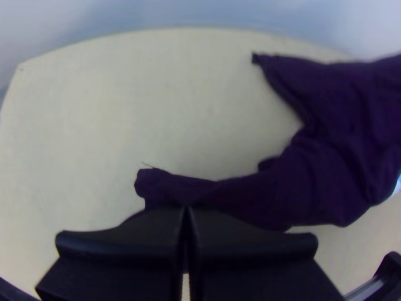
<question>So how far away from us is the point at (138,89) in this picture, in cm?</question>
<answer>26.0</answer>
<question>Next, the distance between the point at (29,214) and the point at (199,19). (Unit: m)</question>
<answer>0.549</answer>
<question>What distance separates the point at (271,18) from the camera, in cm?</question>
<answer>41.6</answer>
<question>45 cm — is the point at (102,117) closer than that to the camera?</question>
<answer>Yes</answer>
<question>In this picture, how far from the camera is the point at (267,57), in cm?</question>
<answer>30.0</answer>
